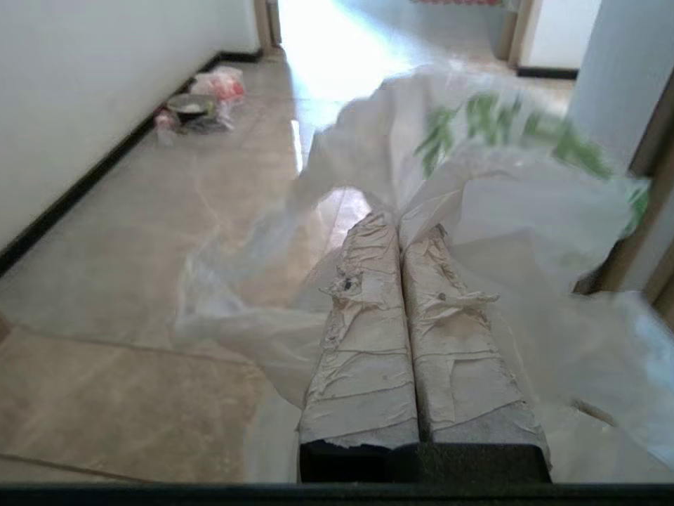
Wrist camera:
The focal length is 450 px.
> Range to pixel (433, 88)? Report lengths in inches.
7.5
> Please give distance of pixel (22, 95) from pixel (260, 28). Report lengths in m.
1.248
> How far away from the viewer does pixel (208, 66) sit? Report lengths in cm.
206.5
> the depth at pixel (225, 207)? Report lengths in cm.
131.2
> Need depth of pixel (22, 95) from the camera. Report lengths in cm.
115.7
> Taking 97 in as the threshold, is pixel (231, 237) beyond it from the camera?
no
